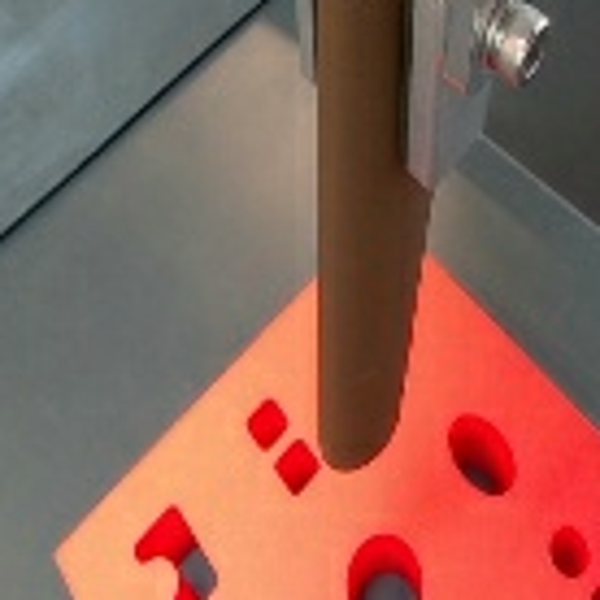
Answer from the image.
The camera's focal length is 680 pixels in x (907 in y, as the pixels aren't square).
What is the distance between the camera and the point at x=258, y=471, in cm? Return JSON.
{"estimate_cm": 35.4}

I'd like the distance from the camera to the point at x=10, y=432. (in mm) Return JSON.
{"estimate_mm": 440}

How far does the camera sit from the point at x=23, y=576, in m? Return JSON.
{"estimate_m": 0.402}

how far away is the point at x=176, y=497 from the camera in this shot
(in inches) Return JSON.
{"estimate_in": 14.0}

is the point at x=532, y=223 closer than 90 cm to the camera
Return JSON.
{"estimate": true}

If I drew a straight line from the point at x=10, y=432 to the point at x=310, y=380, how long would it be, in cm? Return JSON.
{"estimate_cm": 20.0}

